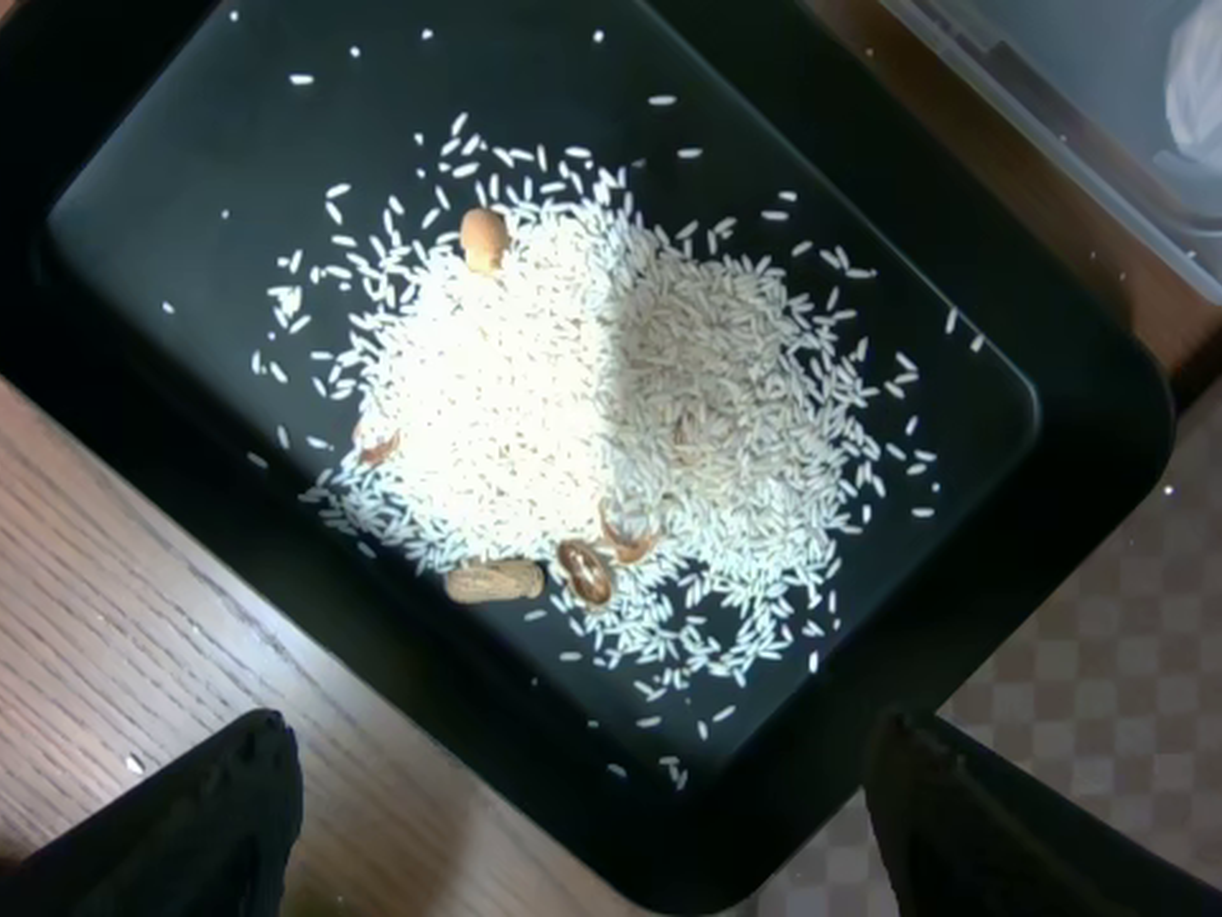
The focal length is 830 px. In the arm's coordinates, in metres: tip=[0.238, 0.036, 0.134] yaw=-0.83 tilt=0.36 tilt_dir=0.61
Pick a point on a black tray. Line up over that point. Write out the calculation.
Black tray: pixel (52, 225)
Where the gripper would land: (549, 528)
Gap right in the image: about -0.137 m
Gap up in the image: about 0.083 m
Image right, in the arm's axes = (cos(yaw), sin(yaw)) = (cos(-0.83), sin(-0.83)) = (0.675, -0.738)
Image up, in the arm's axes = (-sin(yaw), cos(yaw)) = (0.738, 0.675)
Move = gap right * image right + gap up * image up = -0.137 * (0.675, -0.738) + 0.083 * (0.738, 0.675) = (-0.031, 0.157) m
New position = tip + move = (0.238, 0.036) + (-0.031, 0.157) = (0.207, 0.193) m
Distance to move = sqrt((-0.031)^2 + 0.157^2) = 0.160 m
Lined up already (within 0.02 m)? 0.160 >= 0.02, so no
